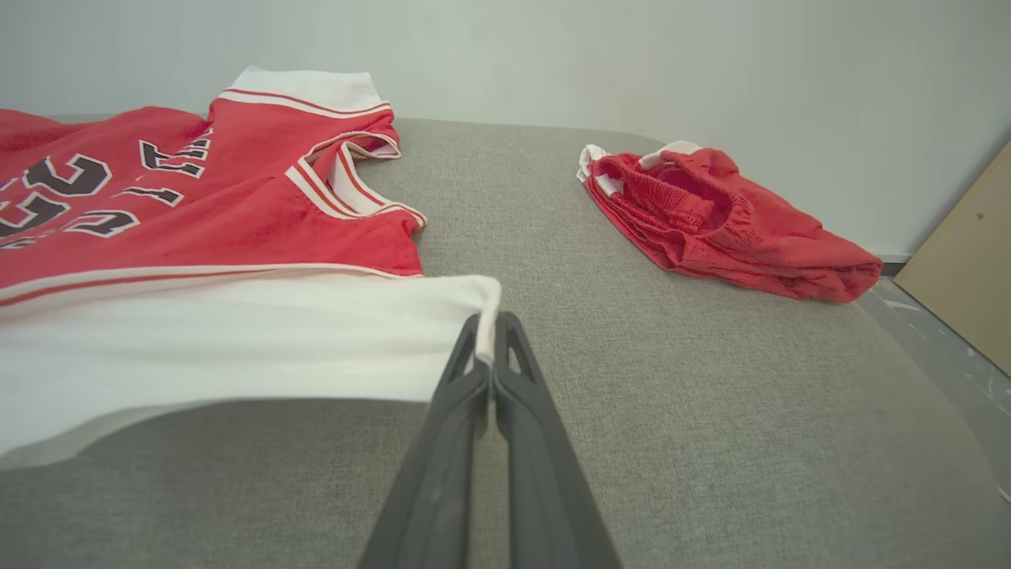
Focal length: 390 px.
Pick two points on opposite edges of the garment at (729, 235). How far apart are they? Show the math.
Real size ≈ 17.0 cm
Edges: (613, 156), (822, 299)
Size in pixels = √((822 − 613)² + (299 − 156)²) = 253 px
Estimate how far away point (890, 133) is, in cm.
71.1
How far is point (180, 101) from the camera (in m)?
0.550
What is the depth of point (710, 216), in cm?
23.8
